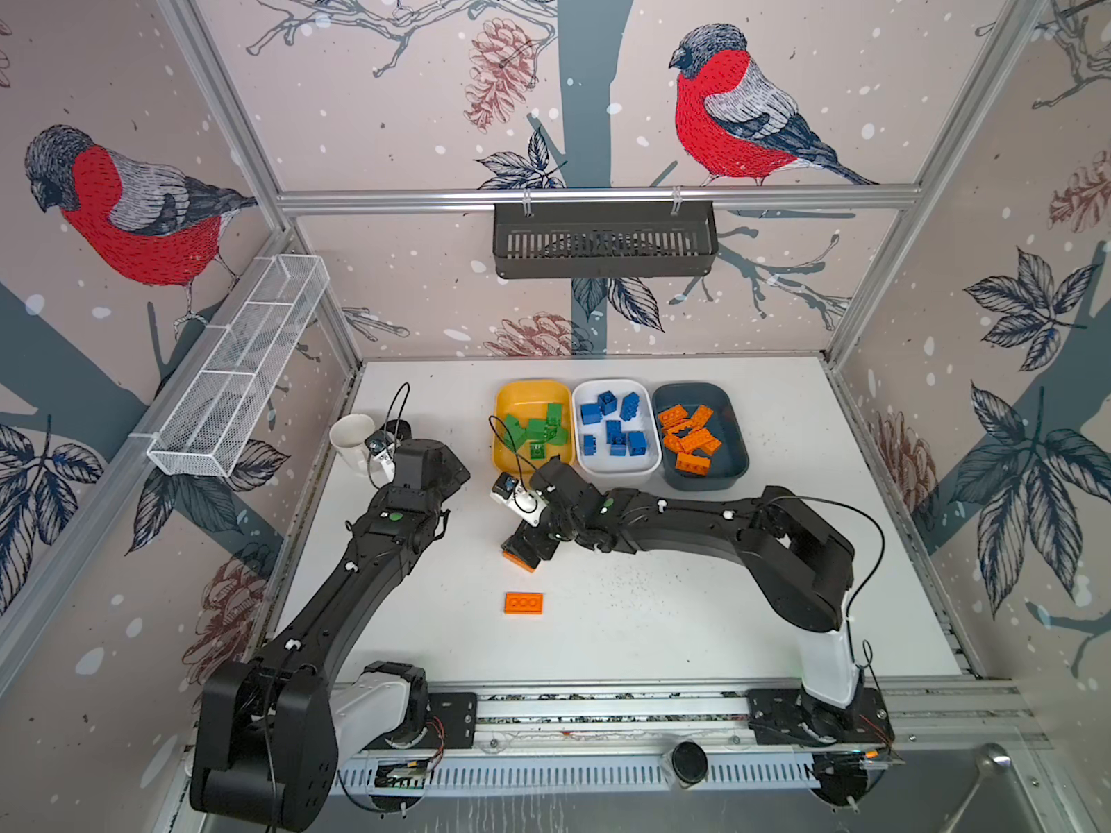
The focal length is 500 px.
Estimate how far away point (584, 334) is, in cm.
123.5
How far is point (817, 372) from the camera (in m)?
1.216
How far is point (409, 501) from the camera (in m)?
0.651
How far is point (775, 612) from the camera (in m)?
0.536
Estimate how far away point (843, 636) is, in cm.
55.5
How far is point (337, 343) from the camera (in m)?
1.201
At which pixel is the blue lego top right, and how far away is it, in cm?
(637, 442), 105.2 cm
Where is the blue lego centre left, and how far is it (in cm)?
(591, 413), 112.8 cm
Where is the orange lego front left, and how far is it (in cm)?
(516, 602), 85.4 cm
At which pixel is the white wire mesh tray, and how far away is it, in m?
(273, 304), 0.894 m
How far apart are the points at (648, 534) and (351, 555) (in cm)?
34.4
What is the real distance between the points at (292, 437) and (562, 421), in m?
0.555
